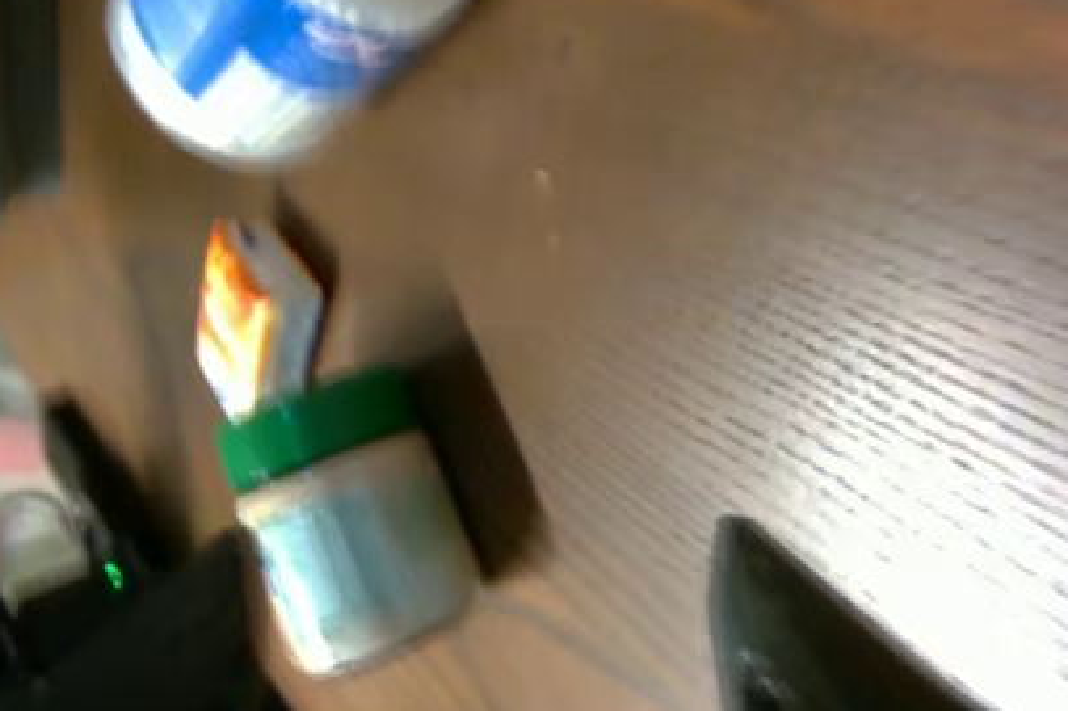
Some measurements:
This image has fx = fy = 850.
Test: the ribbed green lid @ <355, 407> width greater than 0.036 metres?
No
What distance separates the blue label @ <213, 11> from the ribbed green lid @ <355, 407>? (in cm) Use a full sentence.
distance from the blue label @ <213, 11> to the ribbed green lid @ <355, 407> is roughly 12.1 centimetres
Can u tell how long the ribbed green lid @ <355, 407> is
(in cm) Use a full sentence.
Taking its longest dimension, the ribbed green lid @ <355, 407> measures about 6.2 centimetres.
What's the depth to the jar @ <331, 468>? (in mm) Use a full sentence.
Looking through the camera, the jar @ <331, 468> is about 256 millimetres away.
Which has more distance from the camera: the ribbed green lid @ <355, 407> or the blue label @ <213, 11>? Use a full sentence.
Looking at the blue label @ <213, 11> and the ribbed green lid @ <355, 407>, the one further back is the ribbed green lid.
